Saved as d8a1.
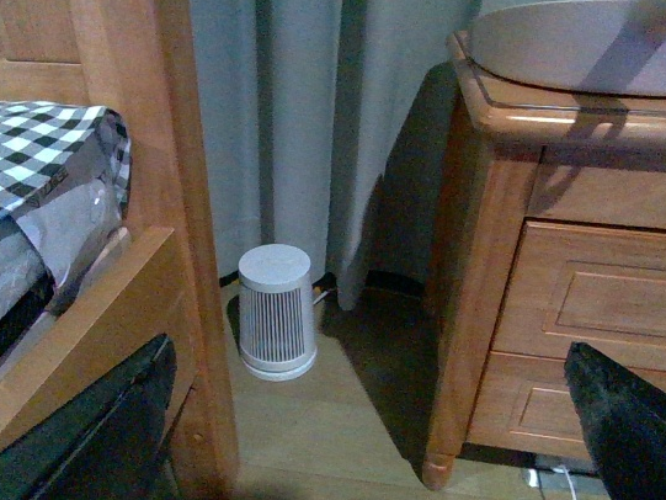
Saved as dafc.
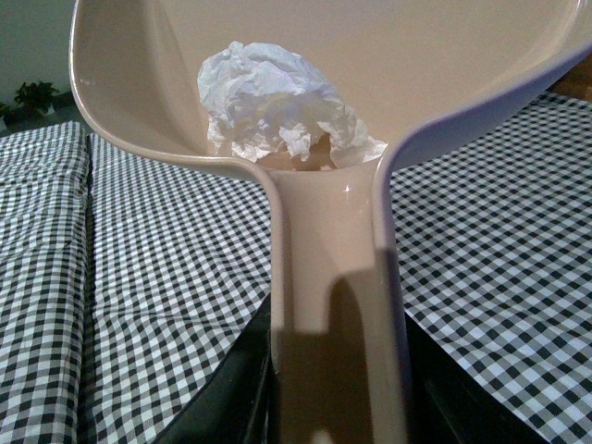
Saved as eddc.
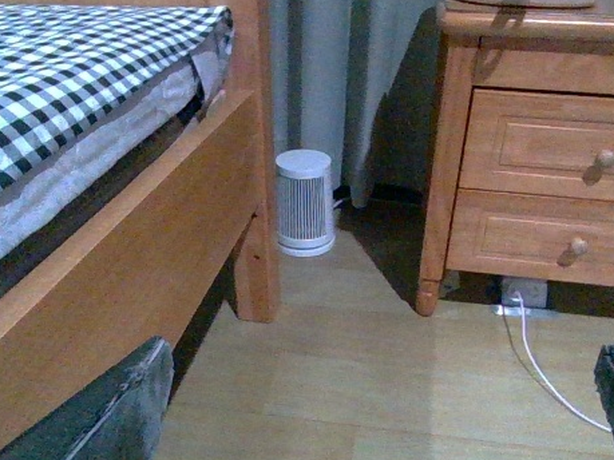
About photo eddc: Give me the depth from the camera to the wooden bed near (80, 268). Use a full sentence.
Along the camera's viewing axis, the wooden bed near (80, 268) is 33.6 centimeters out.
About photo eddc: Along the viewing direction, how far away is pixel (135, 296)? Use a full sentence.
The distance between the lens and pixel (135, 296) is 39.9 centimeters.
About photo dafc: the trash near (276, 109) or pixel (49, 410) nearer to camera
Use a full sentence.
Between the trash near (276, 109) and pixel (49, 410), the one that comes first in depth is the trash near (276, 109).
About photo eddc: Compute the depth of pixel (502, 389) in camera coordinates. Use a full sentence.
Seen from the camera, pixel (502, 389) lies at a depth of 76.4 centimeters.
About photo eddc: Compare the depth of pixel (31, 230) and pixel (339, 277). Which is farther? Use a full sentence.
Comparing how far pixel (31, 230) and pixel (339, 277) are from the camera, the farther is pixel (339, 277).
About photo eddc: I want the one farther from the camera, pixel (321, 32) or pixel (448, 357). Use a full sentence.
Of pixel (321, 32) and pixel (448, 357), the camera is farther from pixel (321, 32).
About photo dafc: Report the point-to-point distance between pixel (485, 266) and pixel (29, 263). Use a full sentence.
The segment joining pixel (485, 266) and pixel (29, 263) has a length of 67.9 centimeters.
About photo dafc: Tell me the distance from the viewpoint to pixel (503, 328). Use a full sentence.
The scene depth at pixel (503, 328) is 39.7 centimeters.
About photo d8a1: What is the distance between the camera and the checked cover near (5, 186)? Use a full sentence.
Looking through the camera, the checked cover near (5, 186) is about 25.4 centimeters away.
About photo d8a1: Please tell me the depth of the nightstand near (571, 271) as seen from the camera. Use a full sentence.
The photo places the nightstand near (571, 271) at a depth of 42.5 centimeters.
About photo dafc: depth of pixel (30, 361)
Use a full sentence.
Along the camera's viewing axis, pixel (30, 361) is 42.2 centimeters out.
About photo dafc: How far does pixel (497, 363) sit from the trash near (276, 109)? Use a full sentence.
Between the trash near (276, 109) and pixel (497, 363), the distance is 36.1 centimeters.
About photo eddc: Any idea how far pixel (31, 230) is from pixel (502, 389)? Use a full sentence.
As the crow flies, pixel (31, 230) to pixel (502, 389) is 67.8 centimeters.
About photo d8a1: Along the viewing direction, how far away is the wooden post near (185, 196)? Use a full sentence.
The photo places the wooden post near (185, 196) at a depth of 39.6 centimeters.
